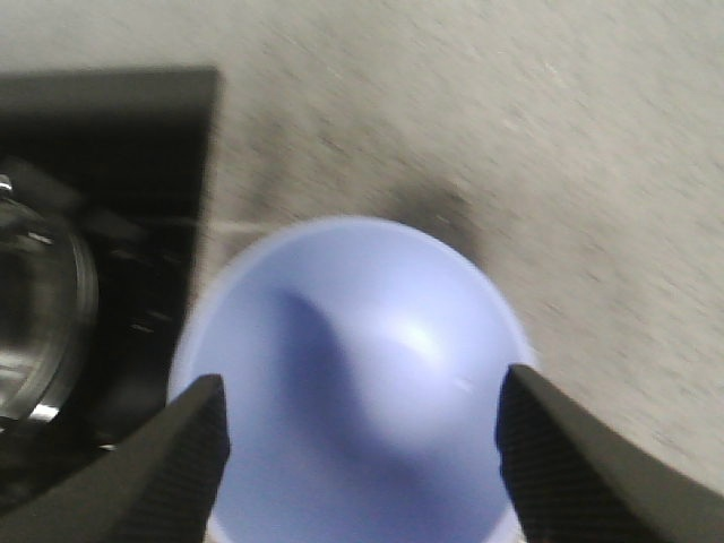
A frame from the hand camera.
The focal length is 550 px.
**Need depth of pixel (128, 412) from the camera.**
308 mm

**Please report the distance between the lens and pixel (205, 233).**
332 mm

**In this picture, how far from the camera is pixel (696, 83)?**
303 mm

